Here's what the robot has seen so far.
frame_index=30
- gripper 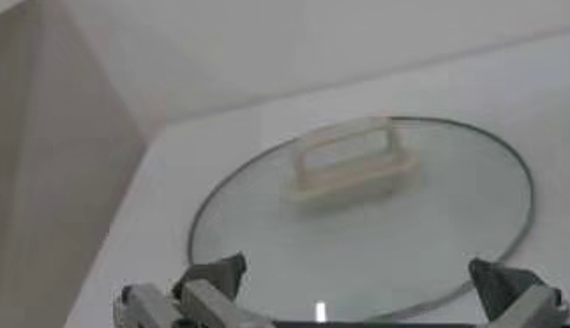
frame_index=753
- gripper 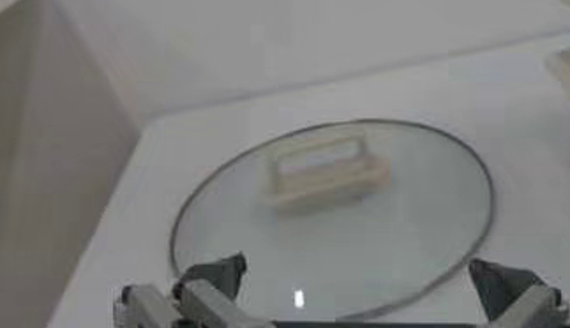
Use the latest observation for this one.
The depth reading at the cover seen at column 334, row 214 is 495 millimetres.
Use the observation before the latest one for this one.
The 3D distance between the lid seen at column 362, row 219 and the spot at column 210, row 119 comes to 315 millimetres.
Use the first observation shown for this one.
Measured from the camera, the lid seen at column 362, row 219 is 453 millimetres away.
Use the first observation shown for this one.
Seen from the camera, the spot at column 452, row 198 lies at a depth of 445 millimetres.
